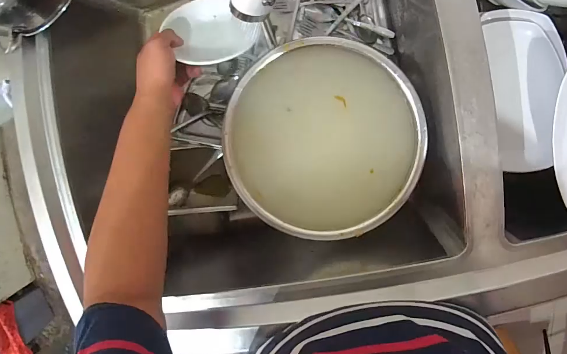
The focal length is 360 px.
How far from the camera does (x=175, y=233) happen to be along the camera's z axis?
25.97 inches

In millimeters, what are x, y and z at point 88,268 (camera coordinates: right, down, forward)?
(-213, 92, 337)

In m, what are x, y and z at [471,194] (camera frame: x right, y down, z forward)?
(0.205, 0.017, 0.356)

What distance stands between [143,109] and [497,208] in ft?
1.391

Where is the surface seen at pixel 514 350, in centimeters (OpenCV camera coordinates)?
(91.6, 69.1, 109.7)

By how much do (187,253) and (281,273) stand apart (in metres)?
0.195

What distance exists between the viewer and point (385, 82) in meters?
0.439

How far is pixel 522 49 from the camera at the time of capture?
407 millimetres

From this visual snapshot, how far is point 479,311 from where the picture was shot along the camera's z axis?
0.357m

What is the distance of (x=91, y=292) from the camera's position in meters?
0.331

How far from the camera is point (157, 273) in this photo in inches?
14.75

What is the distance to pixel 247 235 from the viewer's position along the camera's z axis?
61.1 cm

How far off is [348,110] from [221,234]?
1.042 feet

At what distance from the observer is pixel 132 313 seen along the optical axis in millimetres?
321

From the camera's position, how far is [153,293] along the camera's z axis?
36.1 centimetres
